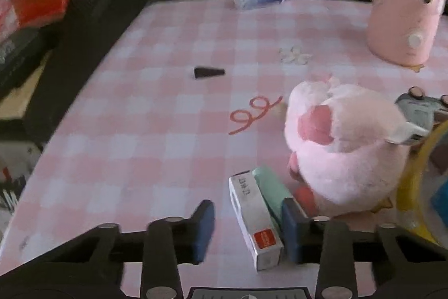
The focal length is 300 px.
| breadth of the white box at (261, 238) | 0.7 in |
